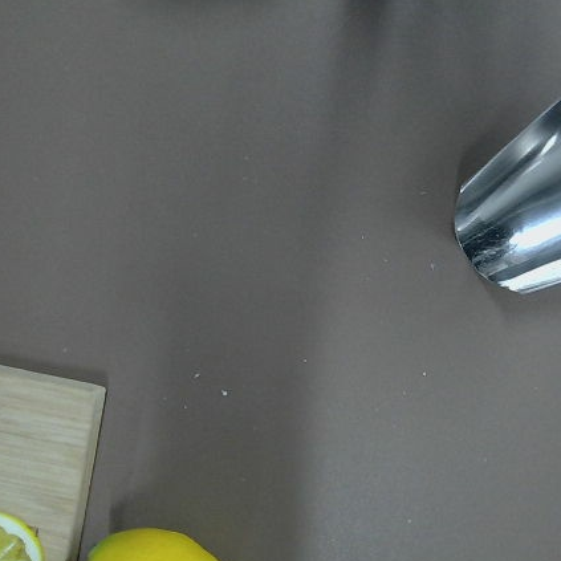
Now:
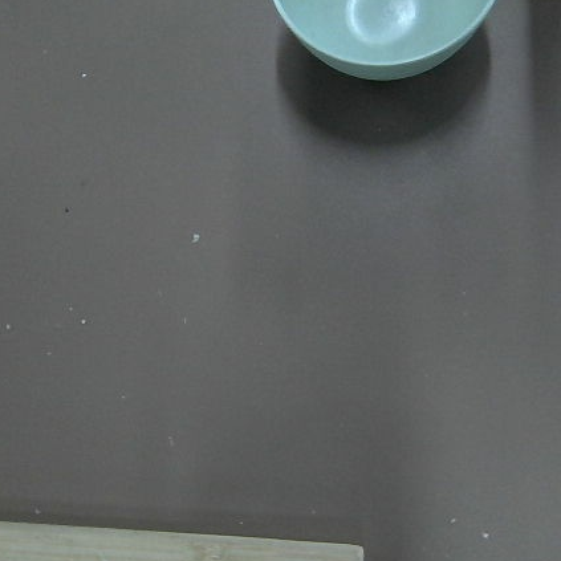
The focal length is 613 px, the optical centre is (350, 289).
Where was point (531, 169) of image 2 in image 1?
[336, 39]
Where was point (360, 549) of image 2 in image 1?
[99, 389]
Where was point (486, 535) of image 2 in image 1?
[224, 392]
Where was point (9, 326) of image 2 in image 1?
out of view
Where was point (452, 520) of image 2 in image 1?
[196, 375]
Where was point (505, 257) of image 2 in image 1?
[293, 128]
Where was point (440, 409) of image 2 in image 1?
[203, 269]
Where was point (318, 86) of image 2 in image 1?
out of view
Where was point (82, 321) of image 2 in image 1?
out of view
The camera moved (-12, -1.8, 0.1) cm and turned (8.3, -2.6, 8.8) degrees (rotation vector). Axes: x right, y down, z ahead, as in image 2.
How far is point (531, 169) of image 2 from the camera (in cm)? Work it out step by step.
In image 1: (336, 39)
Lens distortion: small
Without the rotation = (336, 39) rotated by (-8.3, 2.6, -8.8) degrees = (334, 140)
Disparity in x = 334 − 531 = -197 px
Pixels from centre = 334 − 350 = -16 px
Depth = (focal length × move right − pixels from centre × move ahead) ÷ disparity = (613 × (-12) − (-16) × 0.1) ÷ (-197) = (-7356 − (-1.6)) ÷ (-197) = -7354.4 ÷ (-197) = 37.3 cm
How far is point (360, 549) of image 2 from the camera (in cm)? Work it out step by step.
In image 1: (99, 389)
Lens distortion: small
Without the rotation = (99, 389) rotated by (-8.3, 2.6, -8.8) degrees = (147, 517)
Disparity in x = 147 − 360 = -213 px
Pixels from centre = 147 − 350 = -203 px
Depth = (focal length × move right − pixels from centre × move ahead) ÷ disparity = (613 × (-12) − (-203) × 0.1) ÷ (-213) = (-7356 − (-20.3)) ÷ (-213) = -7335.7 ÷ (-213) = 34.4 cm
